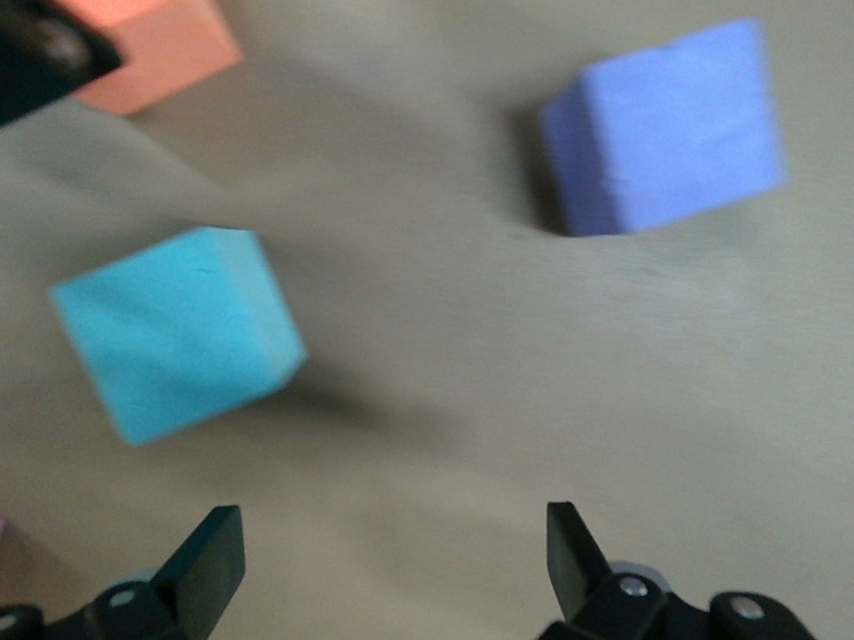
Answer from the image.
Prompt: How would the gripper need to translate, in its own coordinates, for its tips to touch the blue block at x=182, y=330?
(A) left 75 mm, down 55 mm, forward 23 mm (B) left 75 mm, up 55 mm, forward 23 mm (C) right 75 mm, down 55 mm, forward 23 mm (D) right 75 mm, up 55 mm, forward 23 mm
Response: (B)

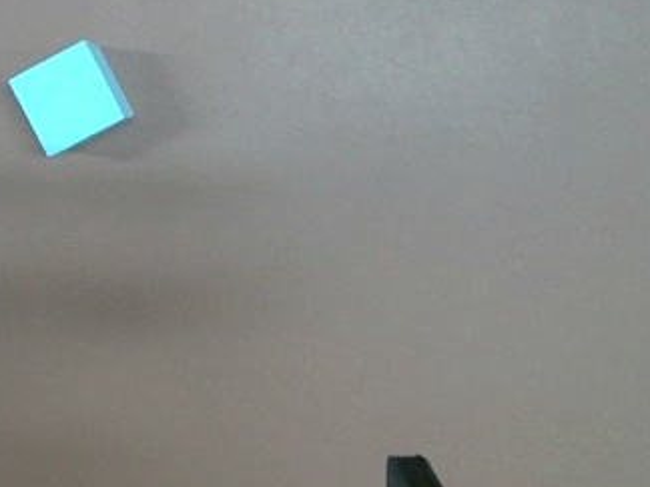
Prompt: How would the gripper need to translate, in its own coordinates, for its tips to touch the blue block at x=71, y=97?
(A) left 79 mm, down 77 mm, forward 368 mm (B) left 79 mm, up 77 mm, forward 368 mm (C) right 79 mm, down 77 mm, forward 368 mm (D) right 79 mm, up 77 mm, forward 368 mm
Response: (B)

